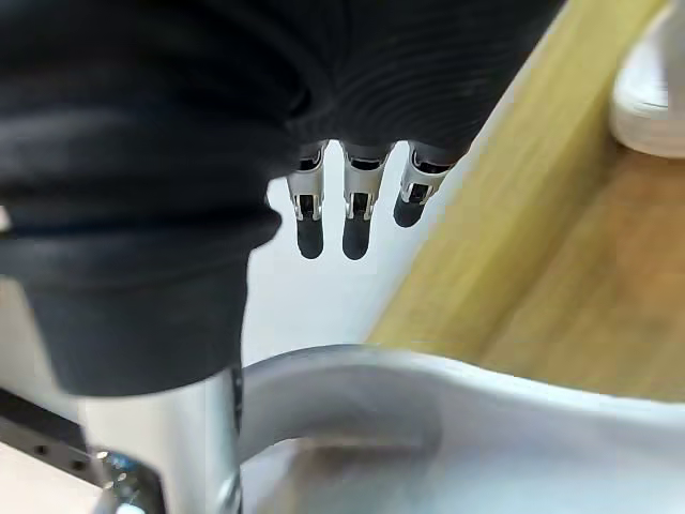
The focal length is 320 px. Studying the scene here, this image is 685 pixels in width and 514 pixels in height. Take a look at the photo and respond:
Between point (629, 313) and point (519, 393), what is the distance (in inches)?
2.47

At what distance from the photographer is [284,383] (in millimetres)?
126

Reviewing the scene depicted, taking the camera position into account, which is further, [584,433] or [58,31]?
[584,433]

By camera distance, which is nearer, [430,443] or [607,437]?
[607,437]

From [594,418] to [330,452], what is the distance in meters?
0.108

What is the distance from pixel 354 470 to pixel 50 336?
0.470 feet

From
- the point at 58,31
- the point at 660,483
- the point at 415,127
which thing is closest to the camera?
the point at 58,31

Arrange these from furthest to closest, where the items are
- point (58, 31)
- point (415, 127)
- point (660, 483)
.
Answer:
point (660, 483), point (415, 127), point (58, 31)

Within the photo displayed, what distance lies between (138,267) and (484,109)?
0.261ft

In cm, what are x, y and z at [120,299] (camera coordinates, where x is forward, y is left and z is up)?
(4.6, 3.1, -0.4)

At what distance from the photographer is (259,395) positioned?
124 millimetres

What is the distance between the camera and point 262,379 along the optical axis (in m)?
0.118

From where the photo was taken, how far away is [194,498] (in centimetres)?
6.3

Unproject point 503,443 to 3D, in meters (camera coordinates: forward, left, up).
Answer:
(0.128, -0.068, -0.069)

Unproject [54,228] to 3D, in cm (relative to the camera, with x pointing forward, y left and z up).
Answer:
(4.2, 3.7, 0.5)

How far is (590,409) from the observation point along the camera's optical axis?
0.387 feet

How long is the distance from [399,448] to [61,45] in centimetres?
17.1

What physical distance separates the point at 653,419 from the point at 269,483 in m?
0.153

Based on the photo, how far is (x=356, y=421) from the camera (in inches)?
5.89

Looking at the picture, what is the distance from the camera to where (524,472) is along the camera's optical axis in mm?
125

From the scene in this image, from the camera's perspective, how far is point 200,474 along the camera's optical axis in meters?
0.063

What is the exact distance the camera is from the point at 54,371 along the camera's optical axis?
0.165 feet
